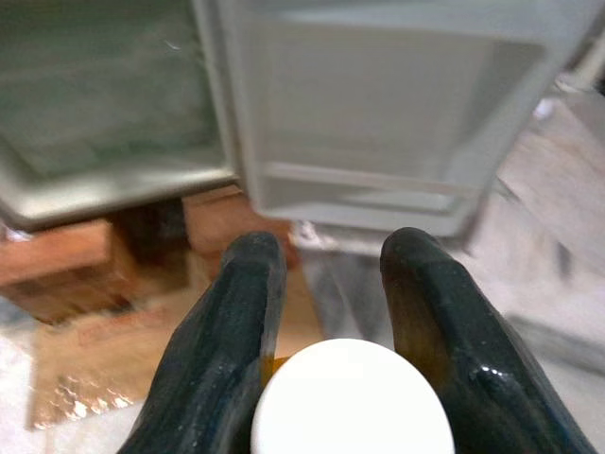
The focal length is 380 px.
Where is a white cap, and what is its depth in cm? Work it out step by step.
Location: (352, 397)
Edges: (263, 396), (436, 396)
Apparent span = 436 - 263 = 173 px
True span ~ 2.7 cm
Distance = focal length * true span / apparent span = 380 * 2.7 / 173 = 5.9 cm
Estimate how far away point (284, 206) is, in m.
0.652
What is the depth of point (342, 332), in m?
0.836
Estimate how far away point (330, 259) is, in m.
0.936
